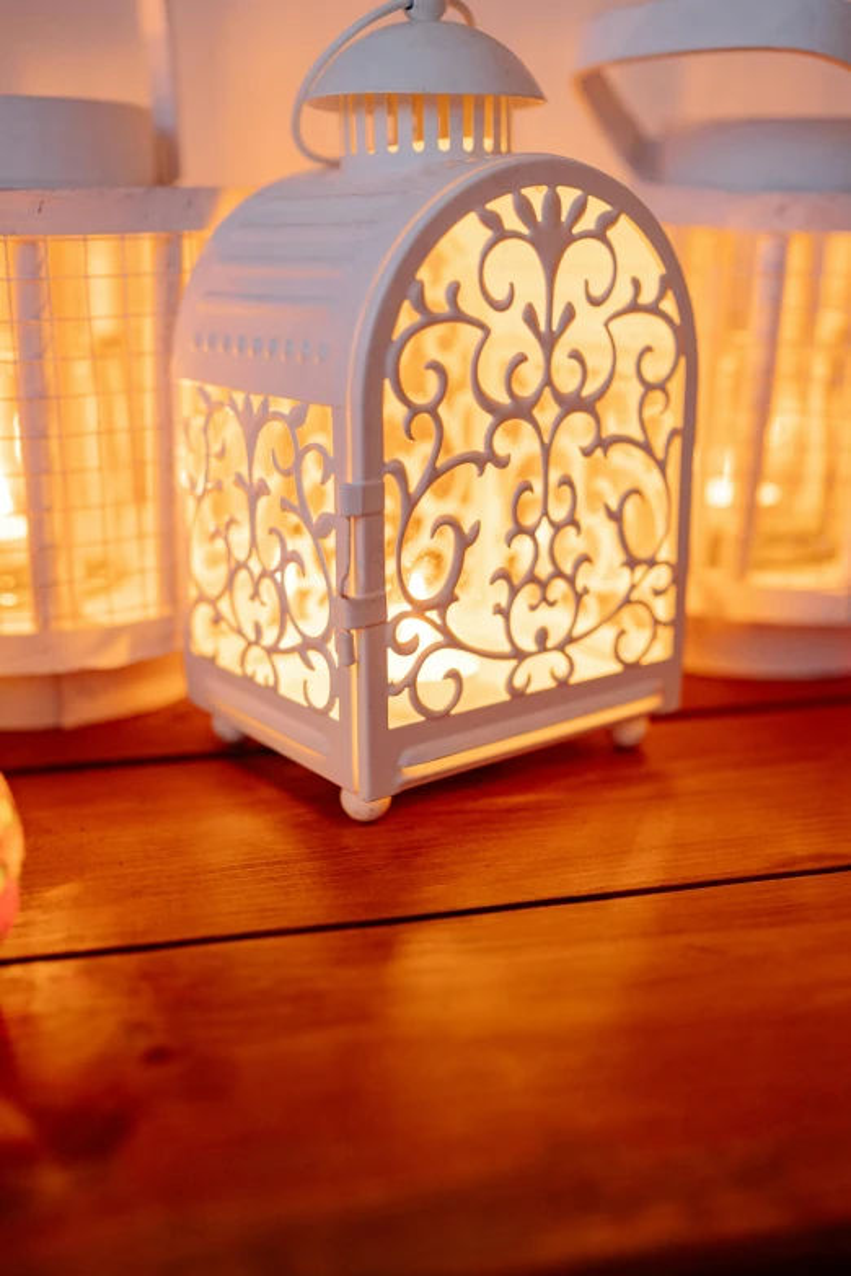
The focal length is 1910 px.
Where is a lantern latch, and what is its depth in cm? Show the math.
Location: (359, 602)
Edge pixels: (352, 664), (364, 483)
Apparent span = sqrt((364 - 352)**2 + (664 - 483)**2) = 181 px
Physical span ~ 4.9 cm
Depth = focal length * physical span / apparent span = 1910 * 4.9 / 181 = 51.7 cm
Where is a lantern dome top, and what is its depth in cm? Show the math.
Location: (426, 66)
Edge pixels: (320, 74), (524, 66)
Apparent span = sqrt((524 - 320)**2 + (74 - 66)**2) = 204 px
Physical span ~ 5.7 cm
Depth = focal length * physical span / apparent span = 1910 * 5.7 / 204 = 53.4 cm
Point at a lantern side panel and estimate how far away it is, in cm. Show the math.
Location: (530, 455)
Edge pixels: (506, 699), (559, 186)
Apparent span = sqrt((559 - 506)**2 + (699 - 186)**2) = 516 px
Physical span ~ 15.7 cm
Depth = focal length * physical span / apparent span = 1910 * 15.7 / 516 = 58.1 cm
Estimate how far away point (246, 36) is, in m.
0.649
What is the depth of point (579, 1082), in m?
0.435
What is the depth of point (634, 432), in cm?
59.1
